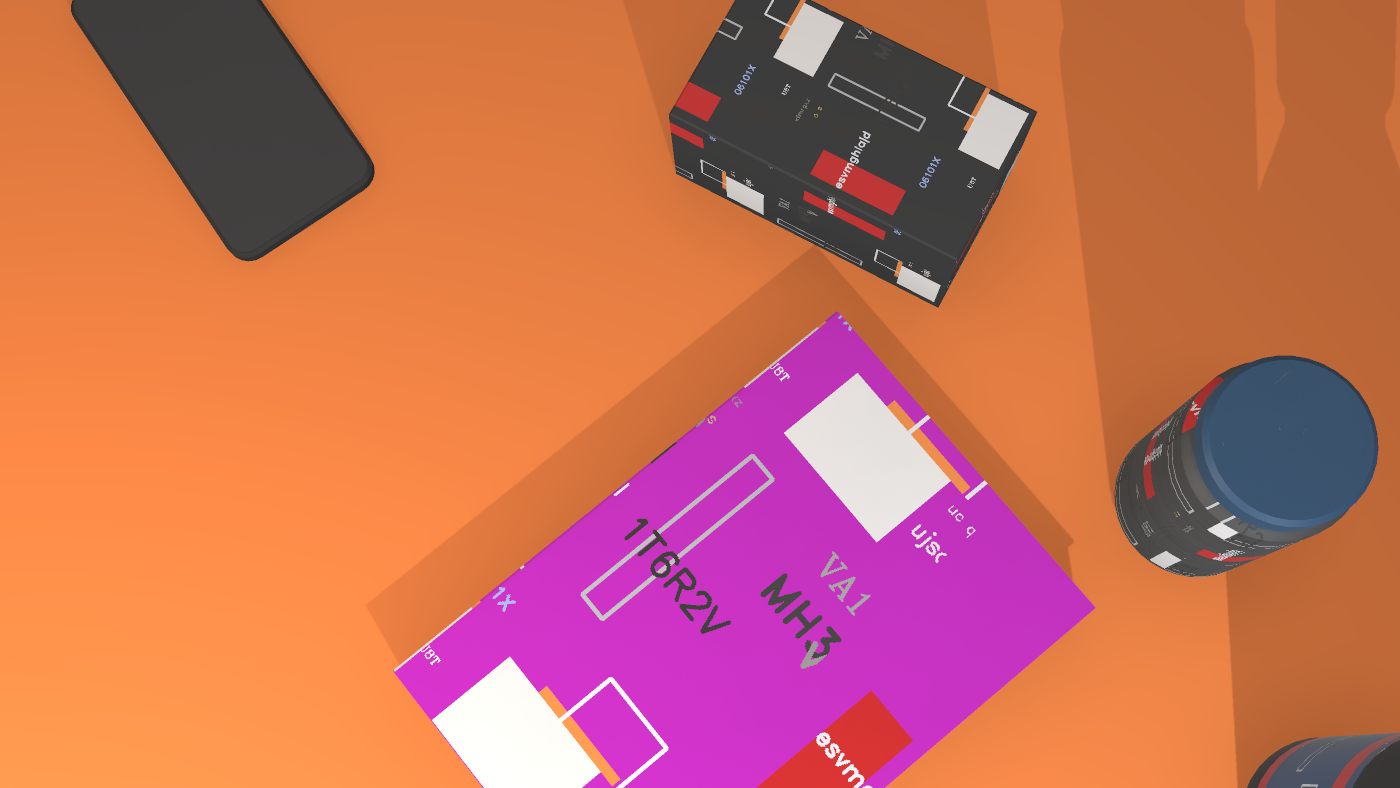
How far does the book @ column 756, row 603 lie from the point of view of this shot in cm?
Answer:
68.1
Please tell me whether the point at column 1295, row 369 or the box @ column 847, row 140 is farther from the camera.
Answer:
box @ column 847, row 140
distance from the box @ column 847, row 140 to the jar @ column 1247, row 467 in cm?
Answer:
19.9
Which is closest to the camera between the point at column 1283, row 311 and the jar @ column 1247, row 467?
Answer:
jar @ column 1247, row 467
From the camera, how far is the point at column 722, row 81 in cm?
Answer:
67.8
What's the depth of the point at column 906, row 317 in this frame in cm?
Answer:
72.9
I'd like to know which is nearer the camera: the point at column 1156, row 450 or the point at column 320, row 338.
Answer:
point at column 1156, row 450
